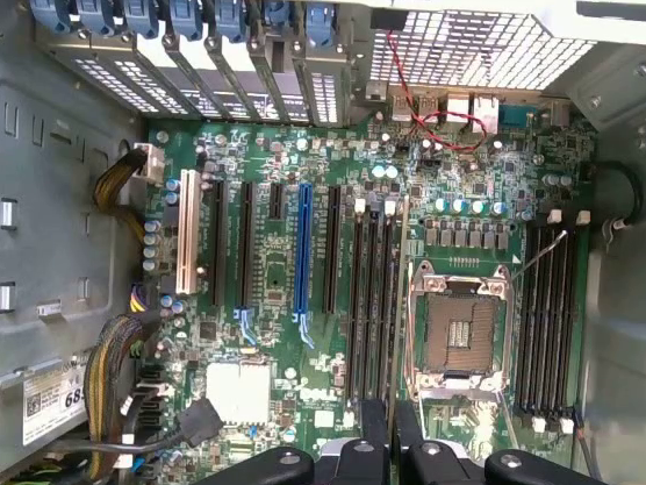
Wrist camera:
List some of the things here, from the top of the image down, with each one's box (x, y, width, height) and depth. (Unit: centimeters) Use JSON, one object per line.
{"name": "blue plastic latch", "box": [306, 2, 29, 46], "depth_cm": 20.3}
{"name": "black yellow cable bundle", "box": [94, 149, 54, 93], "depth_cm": 25.7}
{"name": "black RAM slot", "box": [268, 181, 17, 39], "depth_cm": 31.9}
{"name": "black RAM slot", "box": [209, 181, 19, 125], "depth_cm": 32.0}
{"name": "black RAM slot", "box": [236, 183, 20, 126], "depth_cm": 31.8}
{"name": "blue expansion slot", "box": [293, 183, 21, 166], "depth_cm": 32.2}
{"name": "black RAM slot", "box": [323, 186, 19, 128], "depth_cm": 32.2}
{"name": "black RAM slot", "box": [360, 212, 19, 187], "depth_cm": 33.0}
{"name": "black RAM slot", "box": [345, 215, 20, 184], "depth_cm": 32.5}
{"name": "black RAM slot", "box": [375, 217, 20, 182], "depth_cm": 32.9}
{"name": "black RAM slot", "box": [516, 227, 21, 185], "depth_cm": 33.3}
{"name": "black yellow cable bundle", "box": [84, 315, 60, 167], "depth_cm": 25.1}

